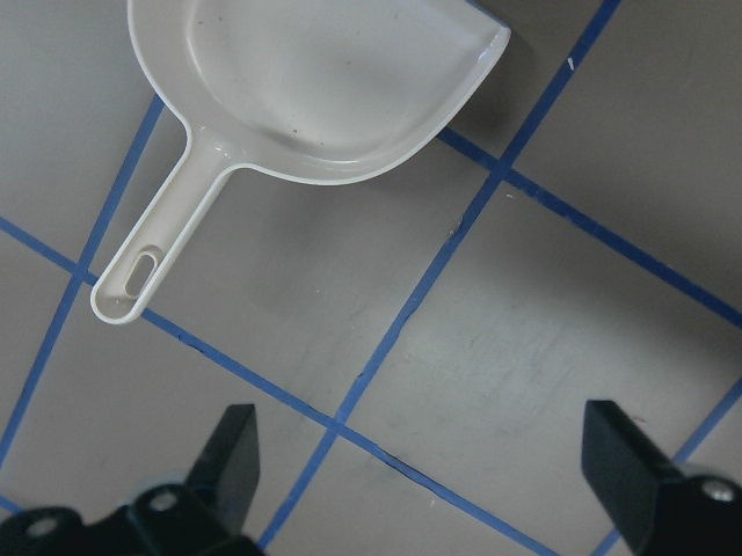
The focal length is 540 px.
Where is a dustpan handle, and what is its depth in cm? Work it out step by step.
Position in the image: (151, 249)
Edge pixels: (105, 320), (218, 140)
Size in pixels = sqrt((218 - 105)**2 + (320 - 140)**2) = 213 px
True size ~ 12.8 cm
Distance = focal length * true size / size in pixels = 540 * 12.8 / 213 = 32.5 cm
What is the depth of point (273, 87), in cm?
38.2
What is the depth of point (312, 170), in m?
0.368
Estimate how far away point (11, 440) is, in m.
0.470
